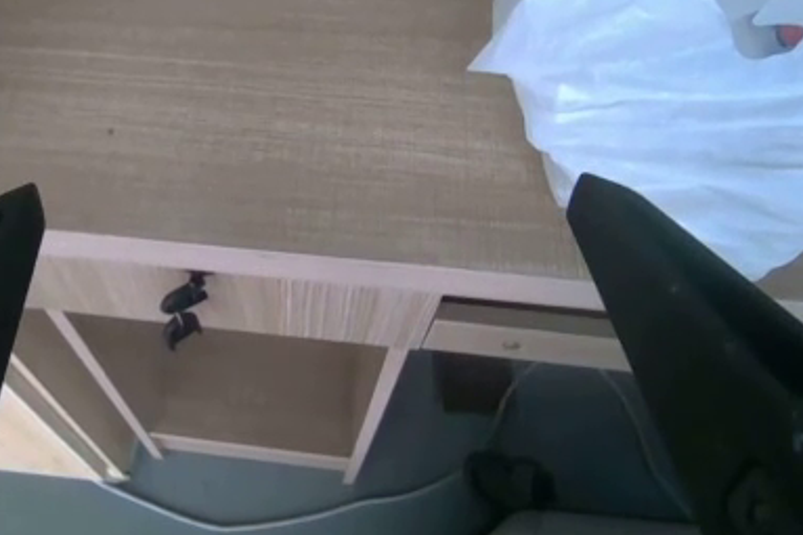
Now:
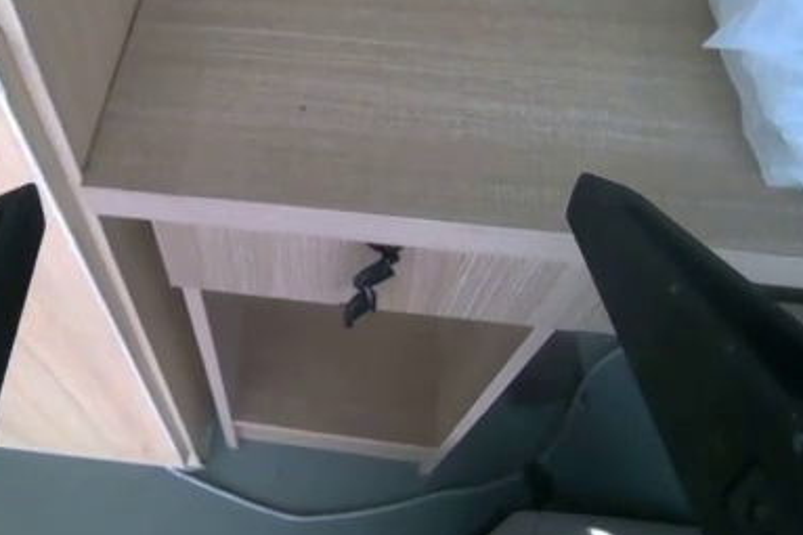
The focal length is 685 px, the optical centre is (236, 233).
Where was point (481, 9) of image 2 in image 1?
[306, 28]
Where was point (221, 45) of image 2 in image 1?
[42, 68]
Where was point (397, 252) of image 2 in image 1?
[204, 277]
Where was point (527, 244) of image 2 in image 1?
[316, 269]
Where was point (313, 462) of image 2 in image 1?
[238, 473]
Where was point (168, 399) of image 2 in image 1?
[63, 414]
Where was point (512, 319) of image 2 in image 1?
[354, 339]
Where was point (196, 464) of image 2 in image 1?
[119, 476]
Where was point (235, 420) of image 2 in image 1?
[153, 433]
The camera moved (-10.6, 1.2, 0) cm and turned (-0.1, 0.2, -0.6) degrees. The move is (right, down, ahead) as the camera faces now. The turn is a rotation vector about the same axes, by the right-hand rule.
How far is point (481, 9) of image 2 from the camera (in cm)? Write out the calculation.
Match in image 1: (306, 28)
Lens distortion: small
Without the rotation = (306, 28) rotated by (0.1, -0.2, 0.6) degrees = (306, 28)
Parallax in x = 306 − 481 = -175 px
Pixels from centre = 306 − 236 = 70 px
Depth = (focal length × move right − pixels from centre × move ahead) ÷ parallax = (685 × (-10.6) − 70 × 0) ÷ (-175) = (-7261 − 0) ÷ (-175) = -7261 ÷ (-175) = 41.5 cm
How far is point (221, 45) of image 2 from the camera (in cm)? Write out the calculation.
Match in image 1: (42, 68)
Lens distortion: small
Without the rotation = (42, 68) rotated by (0.1, -0.2, 0.6) degrees = (41, 65)
Parallax in x = 41 − 221 = -180 px
Pixels from centre = 41 − 236 = -195 px
Depth = (focal length × move right − pixels from centre × move ahead) ÷ parallax = (685 × (-10.6) − (-195) × 0) ÷ (-180) = (-7261 − 0) ÷ (-180) = -7261 ÷ (-180) = 40.3 cm
